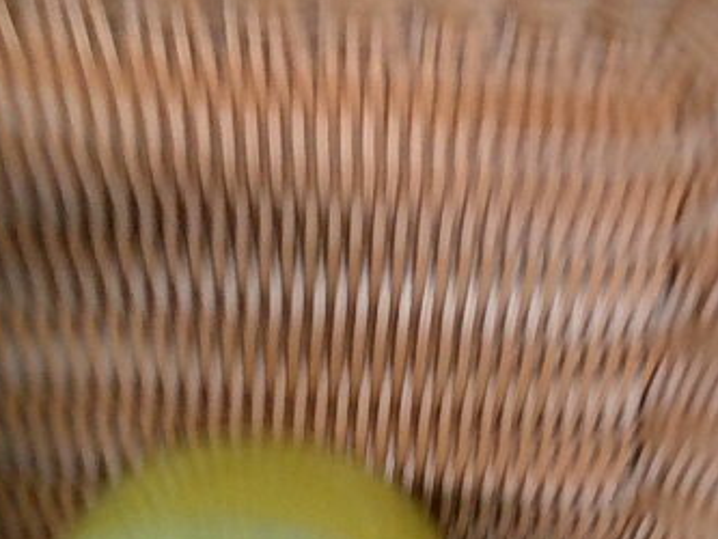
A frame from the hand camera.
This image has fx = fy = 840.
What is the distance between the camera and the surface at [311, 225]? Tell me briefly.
Estimated at 19.6 centimetres.
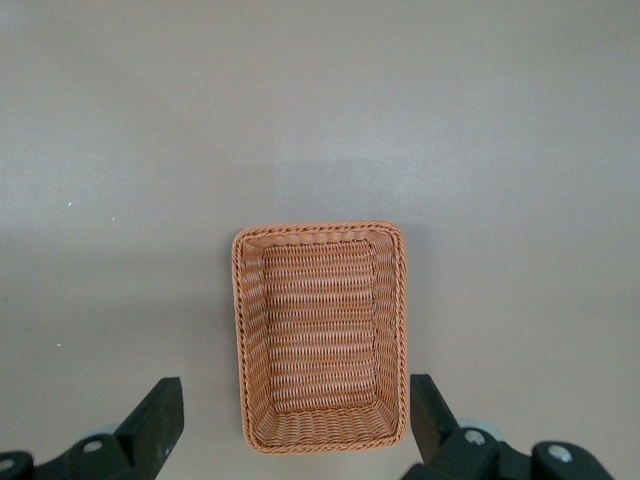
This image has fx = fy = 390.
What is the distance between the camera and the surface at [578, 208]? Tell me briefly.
Estimated at 60.4 centimetres.
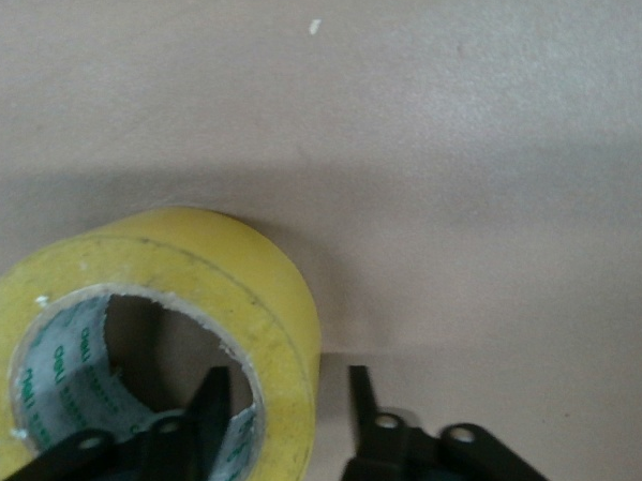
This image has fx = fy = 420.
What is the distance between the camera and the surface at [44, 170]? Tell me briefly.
Estimated at 14.6 centimetres.
